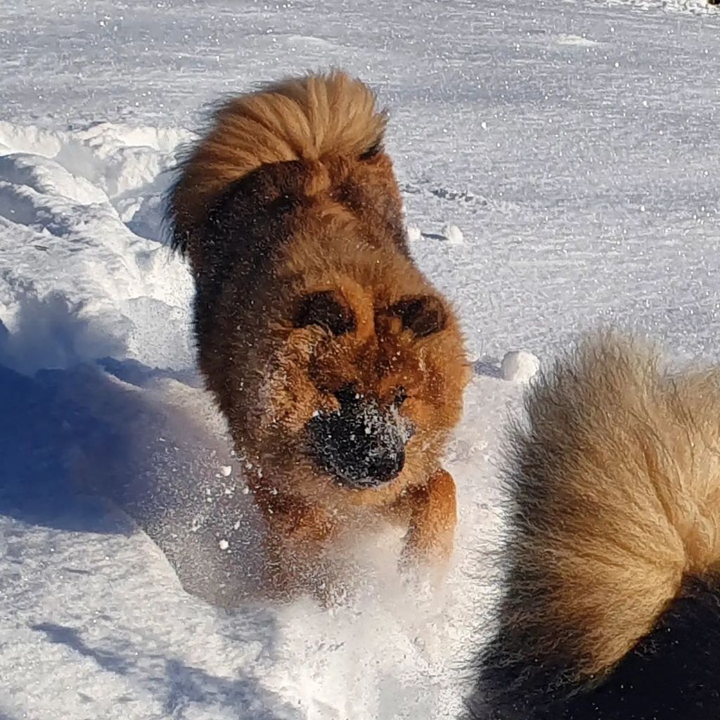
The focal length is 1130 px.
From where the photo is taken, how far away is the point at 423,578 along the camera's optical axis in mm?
3910

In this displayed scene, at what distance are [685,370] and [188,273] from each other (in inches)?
157

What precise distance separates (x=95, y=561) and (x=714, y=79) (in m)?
10.8

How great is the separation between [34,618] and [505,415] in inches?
91.8

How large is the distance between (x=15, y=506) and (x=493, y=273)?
139 inches

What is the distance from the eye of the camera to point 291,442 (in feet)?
12.5

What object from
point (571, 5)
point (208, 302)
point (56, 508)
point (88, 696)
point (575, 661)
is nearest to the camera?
point (575, 661)

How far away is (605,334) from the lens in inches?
92.8

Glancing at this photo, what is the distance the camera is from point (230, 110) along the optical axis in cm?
495

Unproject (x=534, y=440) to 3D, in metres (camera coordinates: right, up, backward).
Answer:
(0.33, -0.15, -2.15)

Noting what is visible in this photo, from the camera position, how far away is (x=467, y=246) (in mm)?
6789

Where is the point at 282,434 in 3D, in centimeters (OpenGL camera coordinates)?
(-26, -25, -380)

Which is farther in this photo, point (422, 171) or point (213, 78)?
point (213, 78)

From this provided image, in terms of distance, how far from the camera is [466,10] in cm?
1506

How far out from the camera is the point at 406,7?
15023 millimetres

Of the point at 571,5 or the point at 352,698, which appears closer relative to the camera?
the point at 352,698

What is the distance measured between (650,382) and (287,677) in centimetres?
129

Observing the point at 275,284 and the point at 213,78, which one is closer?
the point at 275,284

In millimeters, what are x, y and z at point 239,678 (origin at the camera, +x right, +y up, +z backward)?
(-301, -796, -2830)

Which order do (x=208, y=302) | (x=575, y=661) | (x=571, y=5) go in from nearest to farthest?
(x=575, y=661) → (x=208, y=302) → (x=571, y=5)

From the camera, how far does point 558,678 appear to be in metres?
1.94

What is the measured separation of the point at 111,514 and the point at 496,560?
1.78 meters

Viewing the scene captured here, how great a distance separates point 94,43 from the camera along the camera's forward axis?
37.4ft
